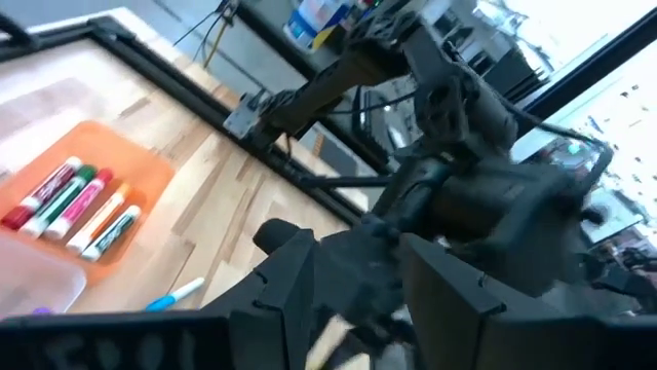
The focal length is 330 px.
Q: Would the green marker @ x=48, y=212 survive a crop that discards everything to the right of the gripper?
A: yes
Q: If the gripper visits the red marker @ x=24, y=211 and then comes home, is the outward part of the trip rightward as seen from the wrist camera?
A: no
